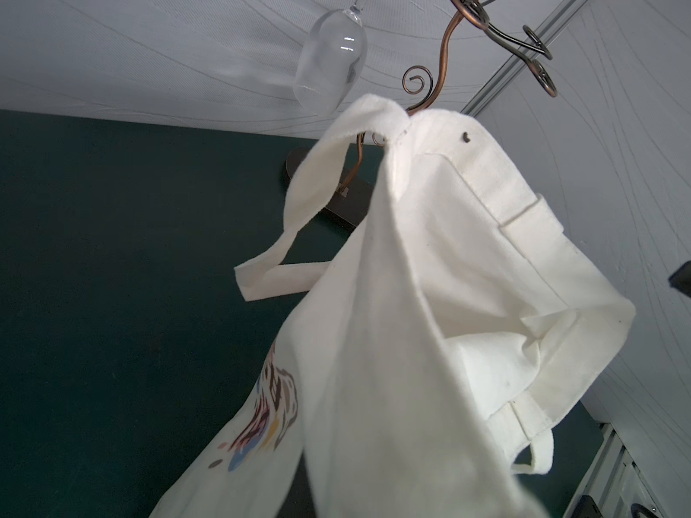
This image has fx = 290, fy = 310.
Relative to the camera, the spot at pixel (99, 430) sits at a depth of 25.0cm.
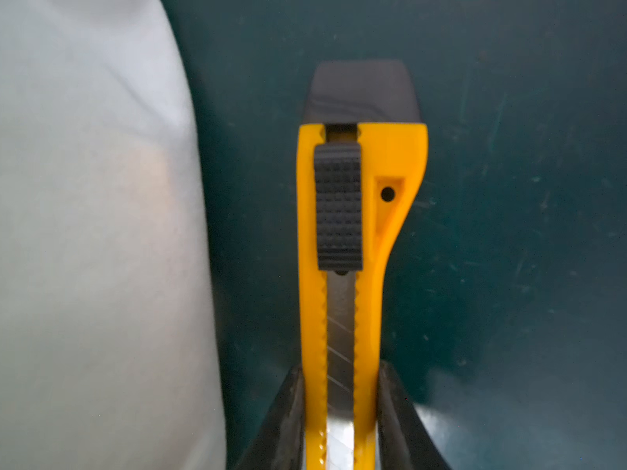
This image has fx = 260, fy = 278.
Relative to the camera, the spot at pixel (479, 381) sits at a depth of 8.6cm.
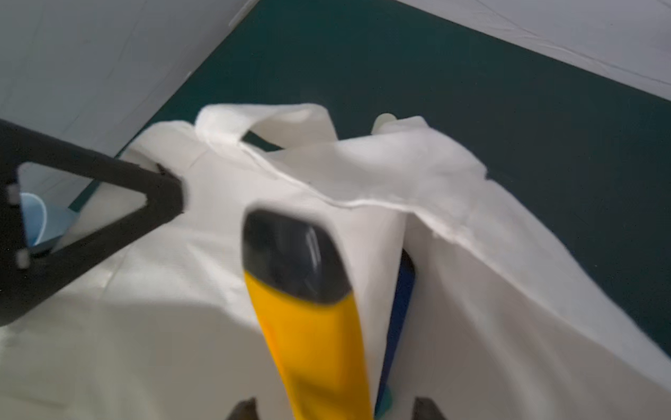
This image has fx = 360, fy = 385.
Relative to the camera, the spot at pixel (213, 14) sits at a depth of 55.9cm.
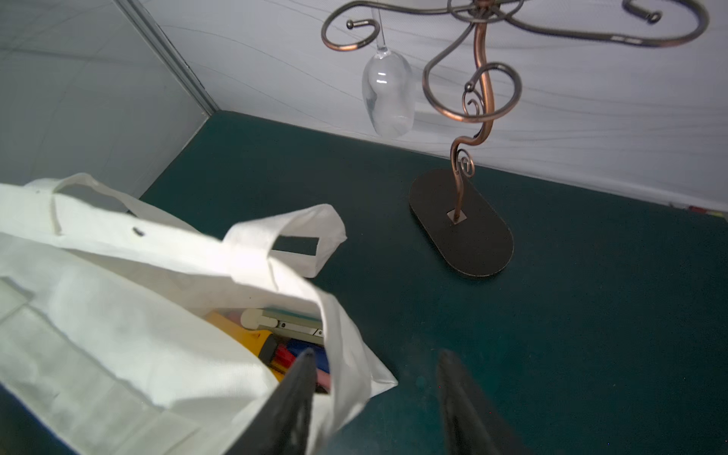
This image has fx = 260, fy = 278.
Relative to the camera, the spot at pixel (391, 67) sits at a depth of 31.2cm.
